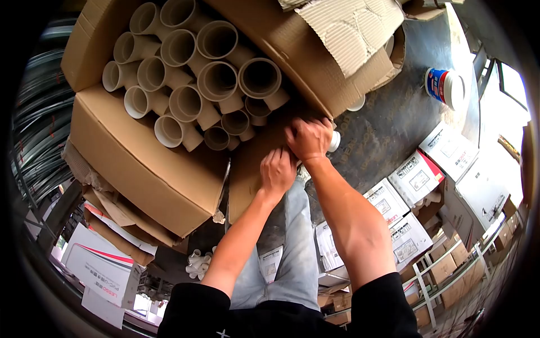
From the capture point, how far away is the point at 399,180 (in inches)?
38.11

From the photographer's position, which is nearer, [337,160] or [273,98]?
[273,98]

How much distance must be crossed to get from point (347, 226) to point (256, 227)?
0.234 meters

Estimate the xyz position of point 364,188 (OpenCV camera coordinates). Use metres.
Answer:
(0.709, 0.169, 1.155)

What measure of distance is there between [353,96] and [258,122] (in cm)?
45.8

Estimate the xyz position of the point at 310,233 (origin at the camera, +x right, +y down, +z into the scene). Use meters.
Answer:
(0.155, 0.264, 0.626)

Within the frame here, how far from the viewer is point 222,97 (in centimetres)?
45.5

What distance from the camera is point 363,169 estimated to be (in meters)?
1.058

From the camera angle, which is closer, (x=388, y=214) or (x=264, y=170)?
(x=264, y=170)

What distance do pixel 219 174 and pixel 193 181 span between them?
5.87 inches

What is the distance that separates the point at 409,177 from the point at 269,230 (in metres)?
1.170

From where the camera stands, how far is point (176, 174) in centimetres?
50.0

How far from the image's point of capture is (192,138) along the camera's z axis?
1.935 feet

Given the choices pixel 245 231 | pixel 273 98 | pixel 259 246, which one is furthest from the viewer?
pixel 259 246

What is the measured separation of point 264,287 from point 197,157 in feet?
1.746

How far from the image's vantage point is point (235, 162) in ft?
2.675

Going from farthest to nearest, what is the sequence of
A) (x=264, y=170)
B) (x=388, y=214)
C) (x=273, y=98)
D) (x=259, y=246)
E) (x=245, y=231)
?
(x=259, y=246)
(x=388, y=214)
(x=273, y=98)
(x=264, y=170)
(x=245, y=231)

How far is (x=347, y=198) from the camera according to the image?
0.264m

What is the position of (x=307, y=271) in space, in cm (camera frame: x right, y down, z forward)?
(12.5, 36.1, 49.7)

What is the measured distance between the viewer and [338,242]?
230mm

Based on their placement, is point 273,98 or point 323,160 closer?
point 323,160

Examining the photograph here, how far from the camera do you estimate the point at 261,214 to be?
1.354 ft

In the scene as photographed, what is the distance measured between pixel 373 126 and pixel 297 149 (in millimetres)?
789
